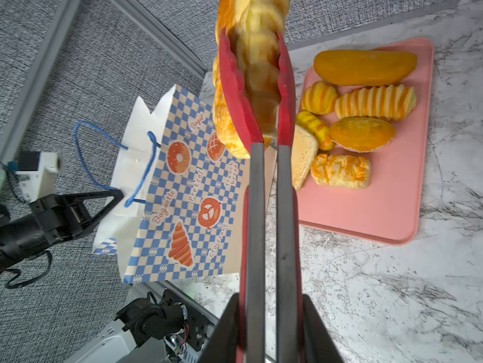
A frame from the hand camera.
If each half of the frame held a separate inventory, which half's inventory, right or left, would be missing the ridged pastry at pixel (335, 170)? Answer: left
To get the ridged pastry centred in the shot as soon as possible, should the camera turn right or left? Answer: right
